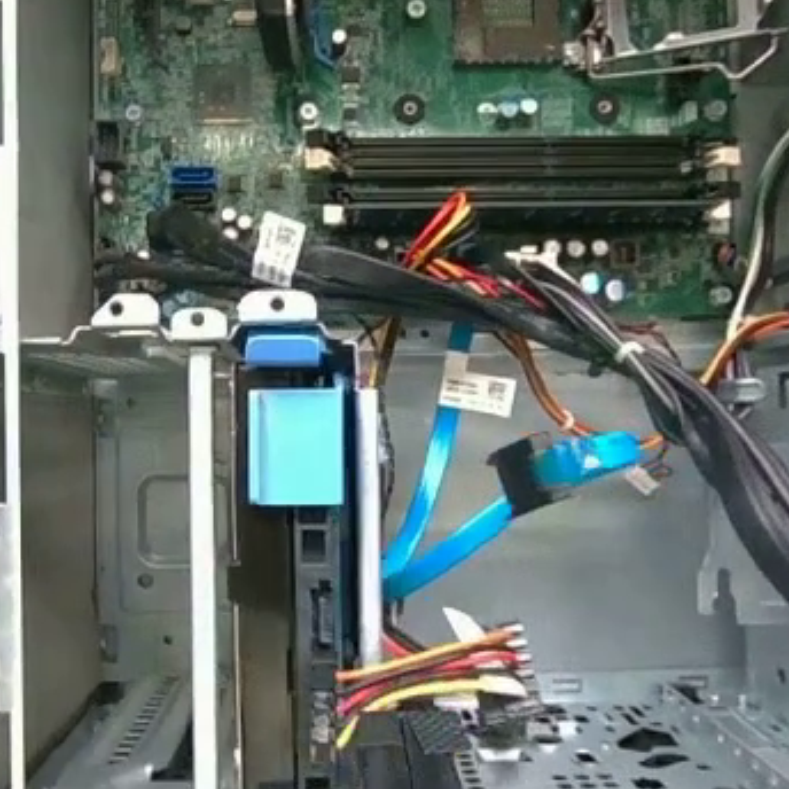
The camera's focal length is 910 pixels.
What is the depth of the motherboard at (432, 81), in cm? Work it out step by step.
True size ≈ 24.3 cm
Edges: (97, 81), (728, 81)
Apparent size = 728 − 97 = 631 px
Depth = focal length × true size ÷ apparent size = 910 × 24.3 ÷ 631 = 35.0 cm
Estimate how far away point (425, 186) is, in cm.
34.6
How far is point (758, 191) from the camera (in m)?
0.349
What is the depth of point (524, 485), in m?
0.183
